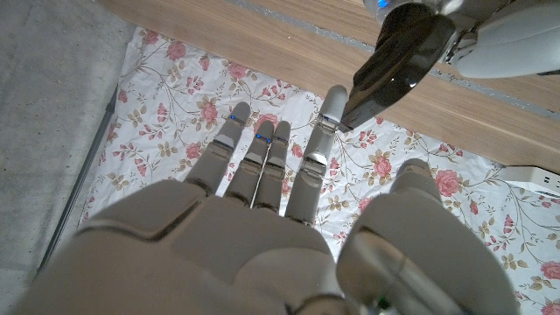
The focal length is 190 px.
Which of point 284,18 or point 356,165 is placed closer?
point 284,18

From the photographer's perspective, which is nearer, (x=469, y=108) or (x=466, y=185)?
(x=469, y=108)

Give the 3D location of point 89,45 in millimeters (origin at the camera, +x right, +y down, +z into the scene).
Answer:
(-571, -322, 573)

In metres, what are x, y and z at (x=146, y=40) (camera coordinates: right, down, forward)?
(-0.436, -0.363, 0.620)

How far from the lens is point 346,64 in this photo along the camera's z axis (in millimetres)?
411

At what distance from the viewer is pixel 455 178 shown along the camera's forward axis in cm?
60.6

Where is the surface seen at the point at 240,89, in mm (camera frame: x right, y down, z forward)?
(-139, -222, 627)

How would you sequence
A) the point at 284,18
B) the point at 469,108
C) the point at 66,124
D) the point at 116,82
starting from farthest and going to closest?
the point at 116,82, the point at 66,124, the point at 469,108, the point at 284,18

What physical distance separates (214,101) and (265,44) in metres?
0.264

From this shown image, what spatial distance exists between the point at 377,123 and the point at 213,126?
1.713 ft

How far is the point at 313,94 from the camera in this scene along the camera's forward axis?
2.018 feet

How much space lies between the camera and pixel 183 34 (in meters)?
0.560

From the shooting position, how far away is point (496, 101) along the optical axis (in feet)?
1.155

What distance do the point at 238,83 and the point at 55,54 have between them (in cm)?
46.7

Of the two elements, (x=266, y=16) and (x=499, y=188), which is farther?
(x=499, y=188)

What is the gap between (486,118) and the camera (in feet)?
1.357

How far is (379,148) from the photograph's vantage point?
61.5cm

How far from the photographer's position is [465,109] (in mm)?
411

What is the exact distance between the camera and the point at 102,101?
2.162 ft

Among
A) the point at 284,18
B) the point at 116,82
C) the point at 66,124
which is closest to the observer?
the point at 284,18

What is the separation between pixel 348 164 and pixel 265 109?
1.015ft

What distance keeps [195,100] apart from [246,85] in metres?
0.172

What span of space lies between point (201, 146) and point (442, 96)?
0.639 metres
